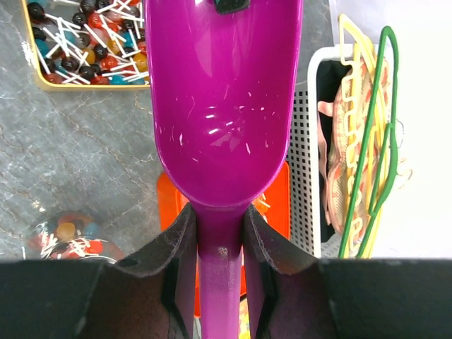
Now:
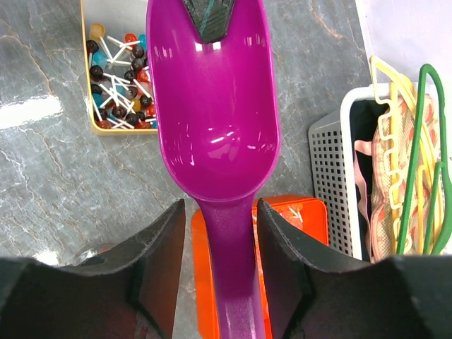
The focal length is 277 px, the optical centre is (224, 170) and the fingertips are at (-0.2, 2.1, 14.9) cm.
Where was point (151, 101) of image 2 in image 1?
[107, 52]
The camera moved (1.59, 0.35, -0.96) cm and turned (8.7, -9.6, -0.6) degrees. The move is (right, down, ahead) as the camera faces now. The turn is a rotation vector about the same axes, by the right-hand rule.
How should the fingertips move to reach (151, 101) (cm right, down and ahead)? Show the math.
Same point in image 1: (107, 52)
Lens distortion: small, but there's too little parallax to triangulate reliably
Depth by eye ~ 32.0 cm
Right of the camera = (x - centre x) * depth / focal length = (151 - 224) * 32.0 / 277 = -8.4 cm
Down from the camera = (y - centre y) * depth / focal length = (101 - 170) * 32.0 / 277 = -8.0 cm
Offset = (right, down, depth) - fingertips = (-8.4, -8.0, 32.0) - (-0.2, 2.1, 14.9) = (-8.2, -10.1, 17.1) cm
Is that point where the fingertips would close? no
